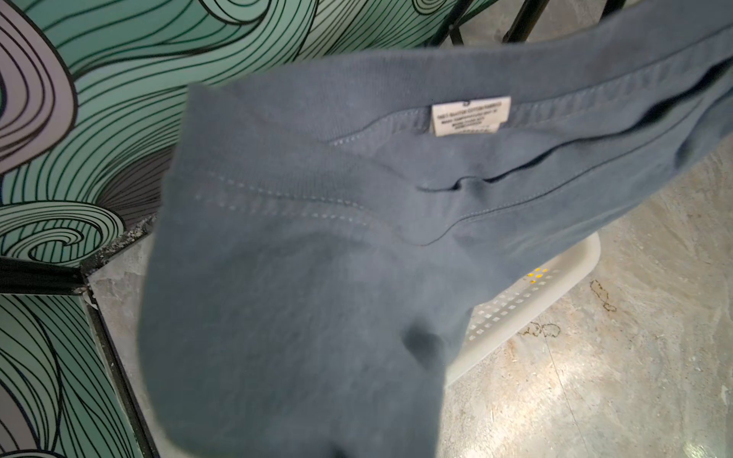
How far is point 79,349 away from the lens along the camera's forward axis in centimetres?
36.8

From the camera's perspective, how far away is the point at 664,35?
0.094 meters

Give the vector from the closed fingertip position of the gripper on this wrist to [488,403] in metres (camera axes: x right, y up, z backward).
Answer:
(0.159, -0.155, -0.229)

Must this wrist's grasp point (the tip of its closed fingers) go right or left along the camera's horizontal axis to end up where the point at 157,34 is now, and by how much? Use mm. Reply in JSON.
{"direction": "left", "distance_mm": 202}

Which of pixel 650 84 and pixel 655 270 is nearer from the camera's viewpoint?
pixel 650 84

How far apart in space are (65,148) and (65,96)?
0.063m

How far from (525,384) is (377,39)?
1.700ft

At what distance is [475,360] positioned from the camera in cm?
24.0

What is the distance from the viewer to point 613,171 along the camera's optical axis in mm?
131

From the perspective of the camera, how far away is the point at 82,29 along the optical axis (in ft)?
0.713

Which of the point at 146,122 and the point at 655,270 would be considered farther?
the point at 655,270

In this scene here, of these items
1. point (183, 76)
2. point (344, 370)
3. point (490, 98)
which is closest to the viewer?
point (344, 370)

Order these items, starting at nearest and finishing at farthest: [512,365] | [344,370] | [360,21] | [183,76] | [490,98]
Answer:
[344,370]
[490,98]
[183,76]
[512,365]
[360,21]

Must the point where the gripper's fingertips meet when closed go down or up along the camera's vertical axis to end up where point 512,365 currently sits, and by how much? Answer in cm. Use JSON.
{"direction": "down", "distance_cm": 11.4}

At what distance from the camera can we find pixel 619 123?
0.381ft

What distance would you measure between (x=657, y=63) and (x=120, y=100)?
16.50 inches

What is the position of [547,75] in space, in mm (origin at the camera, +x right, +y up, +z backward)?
(71, 56, -98)

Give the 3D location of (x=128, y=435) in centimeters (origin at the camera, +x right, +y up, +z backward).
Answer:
(-33.0, -27.0, -35.9)

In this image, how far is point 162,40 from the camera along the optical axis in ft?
0.844

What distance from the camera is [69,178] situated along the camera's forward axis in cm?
30.2

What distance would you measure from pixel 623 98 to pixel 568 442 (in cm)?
38.6

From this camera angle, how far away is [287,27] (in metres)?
0.321

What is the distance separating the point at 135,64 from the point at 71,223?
24.1 centimetres

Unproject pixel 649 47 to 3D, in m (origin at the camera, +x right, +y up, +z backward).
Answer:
(0.108, 0.064, -0.096)

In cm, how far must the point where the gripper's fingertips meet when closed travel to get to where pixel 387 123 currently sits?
9.0

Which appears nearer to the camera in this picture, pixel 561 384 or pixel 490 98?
pixel 490 98

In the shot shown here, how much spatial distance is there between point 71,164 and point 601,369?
0.685 metres
